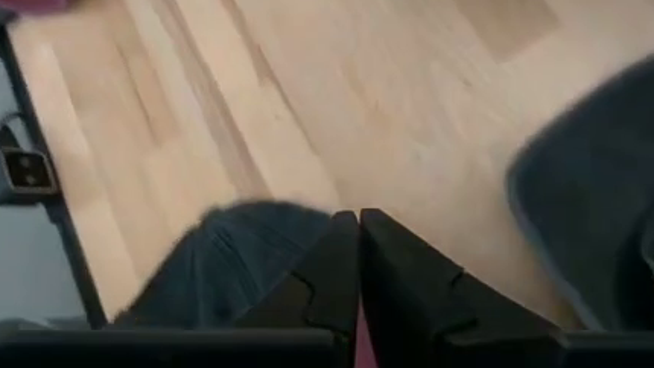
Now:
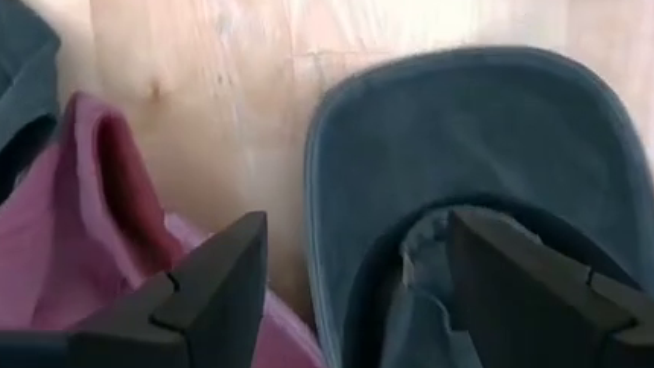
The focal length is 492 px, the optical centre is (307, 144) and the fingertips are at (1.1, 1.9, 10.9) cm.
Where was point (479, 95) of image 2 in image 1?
[629, 110]
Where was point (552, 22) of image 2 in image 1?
out of view
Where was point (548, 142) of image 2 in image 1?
out of view
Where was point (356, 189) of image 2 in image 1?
[573, 227]
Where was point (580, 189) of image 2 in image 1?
out of view
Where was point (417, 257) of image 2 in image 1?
out of view
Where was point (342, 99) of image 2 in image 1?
[522, 166]
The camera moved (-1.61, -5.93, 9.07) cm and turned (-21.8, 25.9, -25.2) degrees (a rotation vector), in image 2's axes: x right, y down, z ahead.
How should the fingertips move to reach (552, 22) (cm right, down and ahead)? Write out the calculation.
Match in image 1: out of view, so can't triangulate
Depth ~ 25.1 cm
Right of the camera = (x - centre x) * depth / focal length = (552 - 307) * 25.1 / 492 = 12.5 cm
Down from the camera = (y - centre y) * depth / focal length = (22 - 144) * 25.1 / 492 = -6.2 cm
Offset = (right, down, depth) - fingertips = (12.5, -6.2, 25.1) - (1.1, 1.9, 10.9) = (11.4, -8.1, 14.2) cm
Between the fingers? no
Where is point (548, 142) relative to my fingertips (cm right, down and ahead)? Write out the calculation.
Match in image 1: out of view, so can't triangulate
Depth ~ 24.8 cm
Right of the camera = (x - centre x) * depth / focal length = (548 - 307) * 24.8 / 492 = 12.1 cm
Down from the camera = (y - centre y) * depth / focal length = (142 - 144) * 24.8 / 492 = -0.1 cm
Offset = (right, down, depth) - fingertips = (12.1, -0.1, 24.8) - (1.1, 1.9, 10.9) = (11.0, -2.0, 13.9) cm
Between the fingers? no
